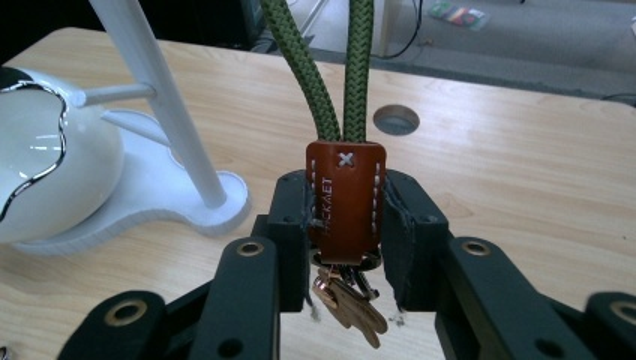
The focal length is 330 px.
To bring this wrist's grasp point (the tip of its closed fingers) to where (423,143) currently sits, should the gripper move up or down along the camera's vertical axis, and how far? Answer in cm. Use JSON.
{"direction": "up", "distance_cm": 4.3}

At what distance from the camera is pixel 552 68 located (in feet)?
4.455

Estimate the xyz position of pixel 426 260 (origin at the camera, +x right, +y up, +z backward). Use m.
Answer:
(0.025, -0.019, -0.075)

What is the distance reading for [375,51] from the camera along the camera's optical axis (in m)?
1.454

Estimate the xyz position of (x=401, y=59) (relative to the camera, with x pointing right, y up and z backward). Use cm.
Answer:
(36.7, 52.6, -142.2)

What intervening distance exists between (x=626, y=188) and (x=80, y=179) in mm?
446

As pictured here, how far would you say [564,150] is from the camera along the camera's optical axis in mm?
315

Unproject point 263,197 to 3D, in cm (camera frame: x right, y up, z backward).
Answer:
(-5.0, -1.6, -30.0)

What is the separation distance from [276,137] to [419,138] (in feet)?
0.484

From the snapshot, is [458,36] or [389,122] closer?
[389,122]

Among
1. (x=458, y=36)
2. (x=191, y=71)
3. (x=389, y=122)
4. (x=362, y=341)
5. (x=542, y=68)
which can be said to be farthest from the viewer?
(x=458, y=36)

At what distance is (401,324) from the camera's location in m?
0.228

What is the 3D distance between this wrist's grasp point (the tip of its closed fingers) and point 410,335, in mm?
160

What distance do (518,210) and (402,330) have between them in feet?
0.483

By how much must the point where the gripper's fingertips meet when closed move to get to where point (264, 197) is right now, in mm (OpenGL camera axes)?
(-57, -10, -187)

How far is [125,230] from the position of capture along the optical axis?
28.6 cm

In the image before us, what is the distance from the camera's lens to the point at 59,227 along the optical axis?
240 millimetres

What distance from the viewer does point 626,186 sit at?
11.29 inches

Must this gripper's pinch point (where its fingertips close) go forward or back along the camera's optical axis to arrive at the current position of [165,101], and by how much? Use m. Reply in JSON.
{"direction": "forward", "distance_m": 0.080}

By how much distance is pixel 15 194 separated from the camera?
20.7 cm

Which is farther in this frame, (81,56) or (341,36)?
(341,36)

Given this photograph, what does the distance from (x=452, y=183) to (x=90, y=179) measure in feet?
0.975

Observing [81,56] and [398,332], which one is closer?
[398,332]

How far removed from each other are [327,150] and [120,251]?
0.861ft

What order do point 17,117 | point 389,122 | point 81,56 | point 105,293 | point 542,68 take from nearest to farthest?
point 105,293, point 17,117, point 389,122, point 81,56, point 542,68

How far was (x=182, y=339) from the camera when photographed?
62 millimetres

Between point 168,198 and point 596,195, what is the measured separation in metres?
0.376
